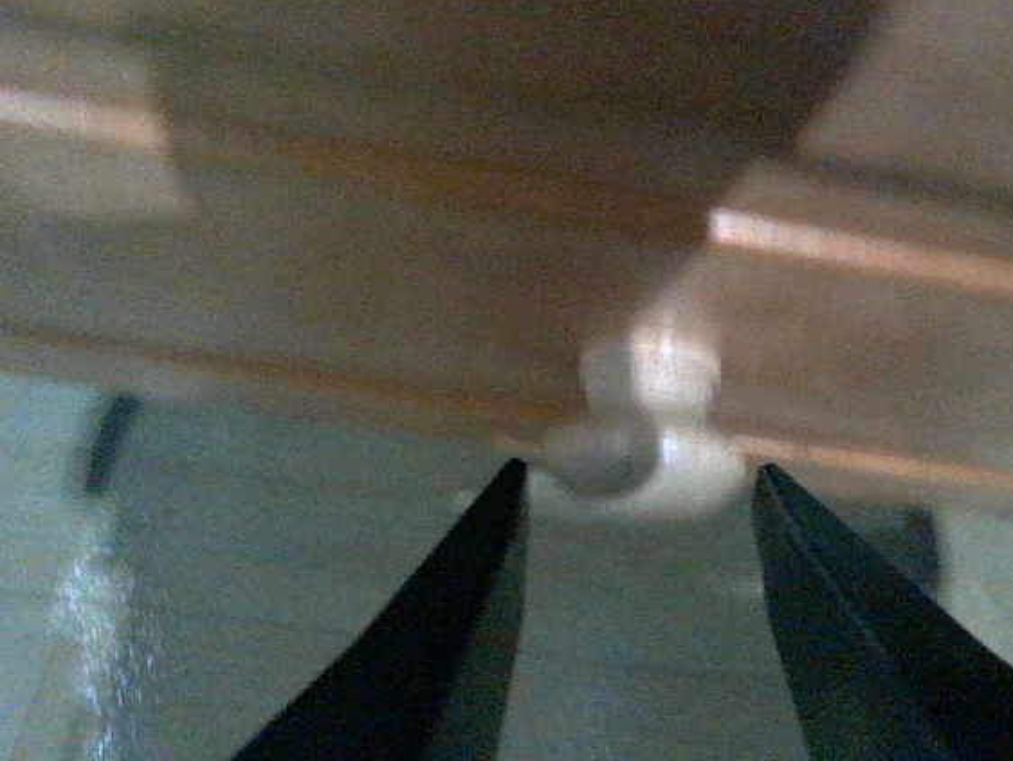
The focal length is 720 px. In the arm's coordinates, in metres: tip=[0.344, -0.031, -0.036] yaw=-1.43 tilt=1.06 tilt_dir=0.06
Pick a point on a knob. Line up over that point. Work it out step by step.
Knob: pixel (647, 437)
Going straight down, the gripper lands at: (639, 490)
Offset right in the picture ≈ -0.002 m
Offset up in the picture ≈ 0.003 m
Picture right, in the arm's axes = (cos(yaw), sin(yaw)) = (cos(-1.43), sin(-1.43)) = (0.140, -0.990)
Picture up, in the arm's axes = (-sin(yaw), cos(yaw)) = (0.990, 0.140)
Move = offset right × picture right + offset up × picture up = -0.002 × (0.140, -0.990) + 0.003 × (0.990, 0.140) = (0.003, 0.002) m
Goal = tip + move = (0.344, -0.031) + (0.003, 0.002) = (0.347, -0.029) m
Length of the move = √(0.003² + 0.002²) = 0.004 m
Already lined up (within 0.02 m)? 0.004 < 0.02, so yes
